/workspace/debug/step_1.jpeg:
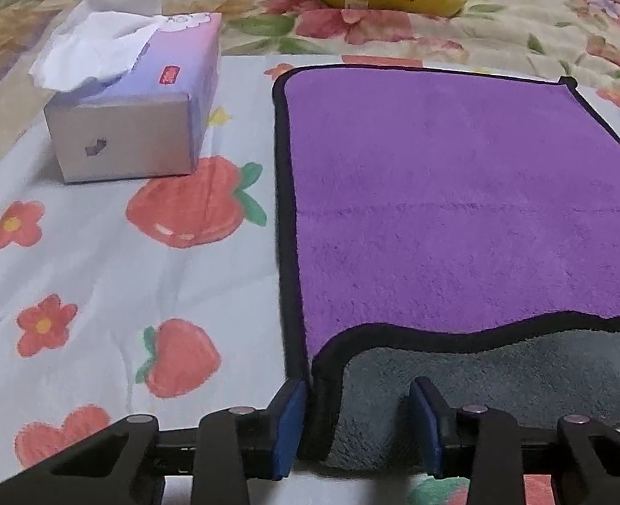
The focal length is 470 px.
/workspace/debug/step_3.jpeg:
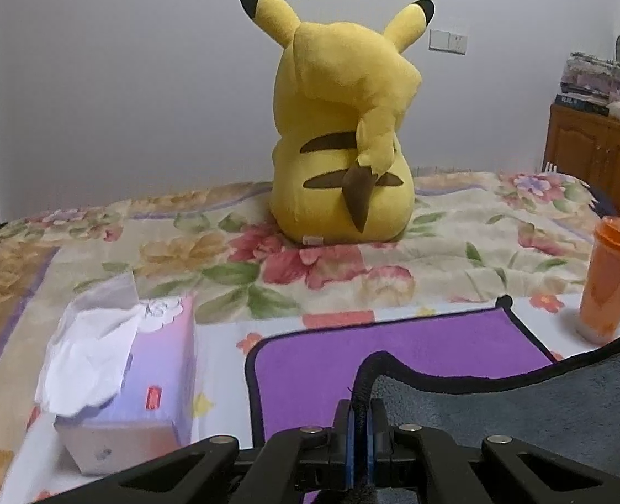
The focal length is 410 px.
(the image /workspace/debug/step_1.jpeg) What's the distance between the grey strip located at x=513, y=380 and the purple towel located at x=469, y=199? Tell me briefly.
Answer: Close to 12.9 centimetres.
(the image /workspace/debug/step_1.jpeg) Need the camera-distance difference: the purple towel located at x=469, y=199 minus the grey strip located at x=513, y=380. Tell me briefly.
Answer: by 10.0 centimetres
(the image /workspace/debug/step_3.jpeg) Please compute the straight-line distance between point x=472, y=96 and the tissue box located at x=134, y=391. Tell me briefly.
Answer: Roughly 176.9 centimetres.
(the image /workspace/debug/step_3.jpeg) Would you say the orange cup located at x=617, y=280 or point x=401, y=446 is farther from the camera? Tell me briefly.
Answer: The orange cup located at x=617, y=280, I'd say.
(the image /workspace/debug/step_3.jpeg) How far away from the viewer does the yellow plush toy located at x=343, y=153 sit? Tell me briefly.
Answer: Estimated at 59.8 centimetres.
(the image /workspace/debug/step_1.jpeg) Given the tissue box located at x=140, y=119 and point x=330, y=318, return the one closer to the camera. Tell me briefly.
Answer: Point x=330, y=318 is nearer the lens.
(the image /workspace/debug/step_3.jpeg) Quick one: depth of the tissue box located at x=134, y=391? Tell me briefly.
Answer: 24.6 centimetres from the camera.
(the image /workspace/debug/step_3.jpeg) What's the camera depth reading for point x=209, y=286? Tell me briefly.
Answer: 53.7 centimetres or so.
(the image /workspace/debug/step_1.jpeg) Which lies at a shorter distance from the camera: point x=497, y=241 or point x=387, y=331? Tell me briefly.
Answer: The closer one is point x=387, y=331.
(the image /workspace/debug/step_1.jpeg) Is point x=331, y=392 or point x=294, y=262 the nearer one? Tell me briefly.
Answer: Point x=331, y=392 is closest.
